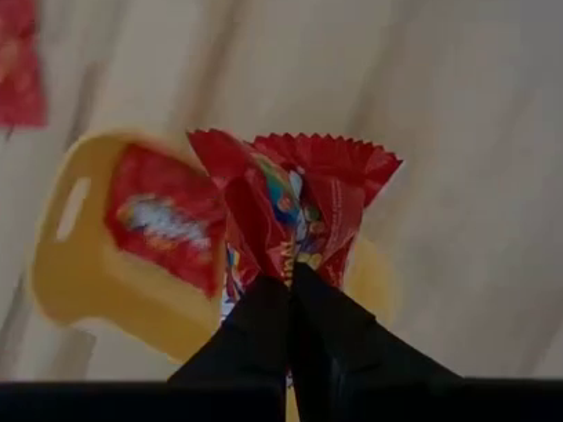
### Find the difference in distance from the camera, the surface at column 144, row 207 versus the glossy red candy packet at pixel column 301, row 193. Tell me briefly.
That's about 116 mm.

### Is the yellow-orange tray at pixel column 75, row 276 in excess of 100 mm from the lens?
yep

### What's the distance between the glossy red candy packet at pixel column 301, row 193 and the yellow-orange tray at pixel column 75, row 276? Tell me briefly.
approx 159 mm

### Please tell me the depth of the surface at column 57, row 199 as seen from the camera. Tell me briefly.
Depth: 194 mm.

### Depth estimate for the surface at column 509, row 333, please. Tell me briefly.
I'd estimate 244 mm.

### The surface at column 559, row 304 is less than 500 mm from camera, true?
yep

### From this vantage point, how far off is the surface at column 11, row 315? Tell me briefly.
Looks like 266 mm.

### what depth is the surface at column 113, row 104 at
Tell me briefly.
Looks like 239 mm.

